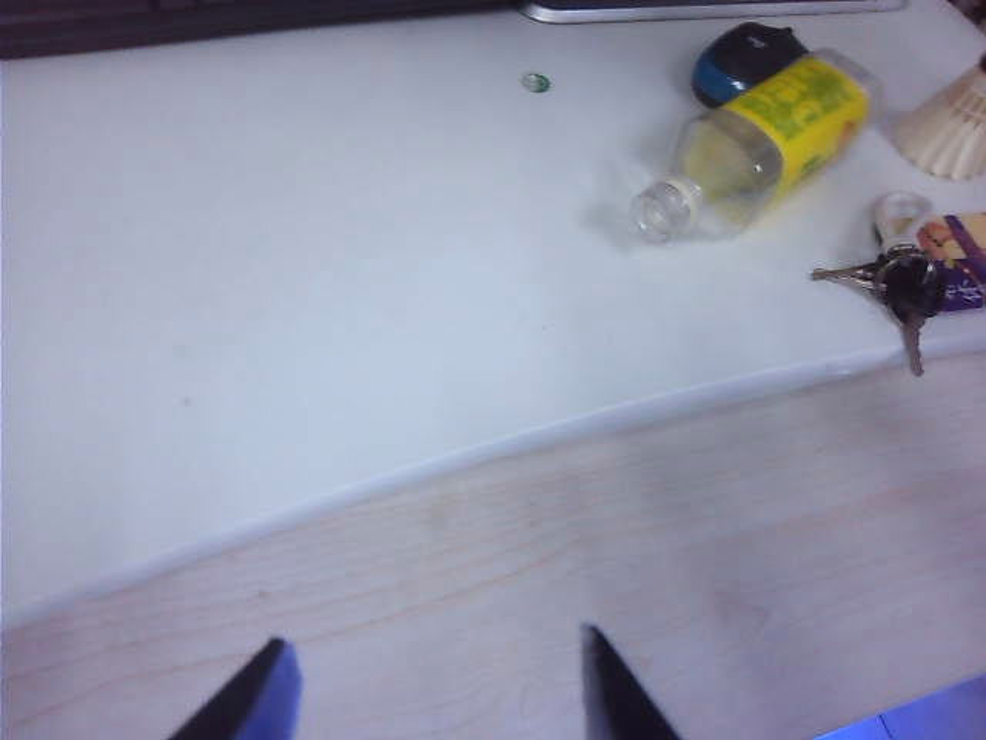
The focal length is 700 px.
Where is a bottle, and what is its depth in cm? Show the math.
Location: (747, 150)
Edge pixels: (721, 108), (787, 191)
Apparent size = √((787 − 721)² + (191 − 108)²) = 106 px
Physical size ≈ 5.8 cm
Depth = focal length × physical size ÷ apparent size = 700 × 5.8 ÷ 106 = 38.3 cm
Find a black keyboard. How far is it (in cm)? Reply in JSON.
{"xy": [36, 26], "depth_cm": 39.5}
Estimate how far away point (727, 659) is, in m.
0.331
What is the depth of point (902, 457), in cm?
40.2
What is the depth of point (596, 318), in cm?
35.8
